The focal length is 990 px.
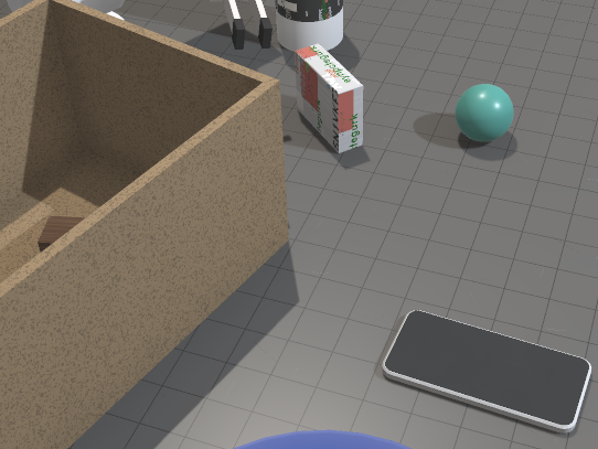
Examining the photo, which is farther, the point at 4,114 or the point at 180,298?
the point at 4,114

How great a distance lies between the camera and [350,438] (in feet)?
2.30

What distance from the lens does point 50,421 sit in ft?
2.30

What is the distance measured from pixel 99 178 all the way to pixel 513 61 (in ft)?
1.54

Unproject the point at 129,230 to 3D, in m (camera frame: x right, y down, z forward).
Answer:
(-0.118, 0.004, 0.692)

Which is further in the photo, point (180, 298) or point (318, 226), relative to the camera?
point (318, 226)

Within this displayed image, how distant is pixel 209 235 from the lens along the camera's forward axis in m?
0.78

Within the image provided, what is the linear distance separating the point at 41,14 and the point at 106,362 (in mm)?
340

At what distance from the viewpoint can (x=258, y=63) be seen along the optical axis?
1.11 m

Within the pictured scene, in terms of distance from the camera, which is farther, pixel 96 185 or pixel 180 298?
pixel 96 185

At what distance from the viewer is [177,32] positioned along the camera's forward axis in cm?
116.5

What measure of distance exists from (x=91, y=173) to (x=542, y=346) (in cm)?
46.0

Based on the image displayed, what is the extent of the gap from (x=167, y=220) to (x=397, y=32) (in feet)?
1.71

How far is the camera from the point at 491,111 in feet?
3.11

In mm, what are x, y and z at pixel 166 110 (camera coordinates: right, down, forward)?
(-117, -100, 876)

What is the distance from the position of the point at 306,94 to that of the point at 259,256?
220 millimetres

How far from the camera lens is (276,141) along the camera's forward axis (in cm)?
80.9

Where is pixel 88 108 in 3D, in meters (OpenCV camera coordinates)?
(-0.200, -0.110, 0.949)

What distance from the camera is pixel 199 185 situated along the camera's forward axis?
741mm

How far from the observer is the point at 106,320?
0.71 m

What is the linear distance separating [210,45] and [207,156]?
434 mm
